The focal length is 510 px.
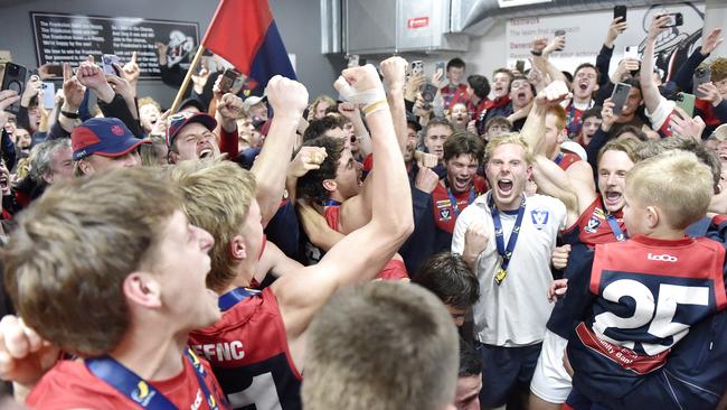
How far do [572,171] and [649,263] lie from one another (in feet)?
5.34

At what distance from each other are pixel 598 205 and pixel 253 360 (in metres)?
2.35

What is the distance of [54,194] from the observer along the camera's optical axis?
101cm

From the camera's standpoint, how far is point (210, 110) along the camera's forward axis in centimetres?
634

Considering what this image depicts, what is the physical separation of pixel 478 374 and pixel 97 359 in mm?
1432

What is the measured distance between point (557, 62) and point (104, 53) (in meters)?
8.14

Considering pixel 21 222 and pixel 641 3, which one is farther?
pixel 641 3

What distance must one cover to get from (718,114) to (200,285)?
500 cm

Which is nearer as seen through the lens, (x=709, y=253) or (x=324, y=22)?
(x=709, y=253)

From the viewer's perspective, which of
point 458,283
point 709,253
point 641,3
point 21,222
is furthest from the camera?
point 641,3

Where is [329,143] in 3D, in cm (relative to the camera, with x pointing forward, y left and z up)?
(290, 19, 35)

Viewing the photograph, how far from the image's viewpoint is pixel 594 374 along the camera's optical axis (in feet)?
6.77

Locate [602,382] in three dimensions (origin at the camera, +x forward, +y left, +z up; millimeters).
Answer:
(2043, -955, -709)

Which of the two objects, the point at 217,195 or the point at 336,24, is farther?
the point at 336,24

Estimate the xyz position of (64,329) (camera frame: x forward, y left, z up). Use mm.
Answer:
(981, 574, -239)

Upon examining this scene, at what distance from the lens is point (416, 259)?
3.14m

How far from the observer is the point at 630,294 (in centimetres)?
188

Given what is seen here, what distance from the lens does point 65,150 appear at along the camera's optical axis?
3346mm

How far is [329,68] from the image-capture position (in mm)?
12586

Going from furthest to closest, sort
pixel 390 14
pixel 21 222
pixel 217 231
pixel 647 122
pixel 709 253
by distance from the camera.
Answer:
pixel 390 14, pixel 647 122, pixel 709 253, pixel 217 231, pixel 21 222

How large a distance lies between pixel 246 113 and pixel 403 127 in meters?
3.45

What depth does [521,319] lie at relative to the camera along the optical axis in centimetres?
272

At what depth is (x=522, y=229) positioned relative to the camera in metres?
2.76
